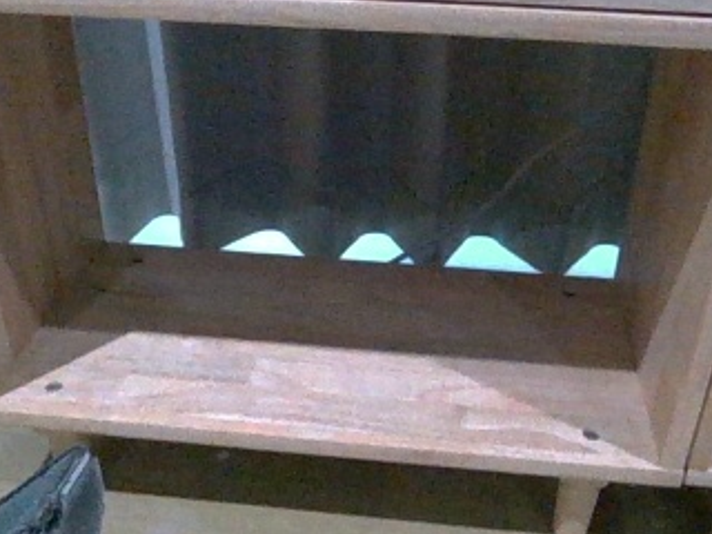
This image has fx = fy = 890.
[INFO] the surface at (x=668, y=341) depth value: 26.7 in
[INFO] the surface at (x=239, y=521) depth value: 31.0 in
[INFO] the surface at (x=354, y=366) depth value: 31.0 in
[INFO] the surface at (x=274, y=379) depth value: 30.3 in
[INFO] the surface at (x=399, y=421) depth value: 28.4 in
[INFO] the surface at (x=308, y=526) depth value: 30.8 in
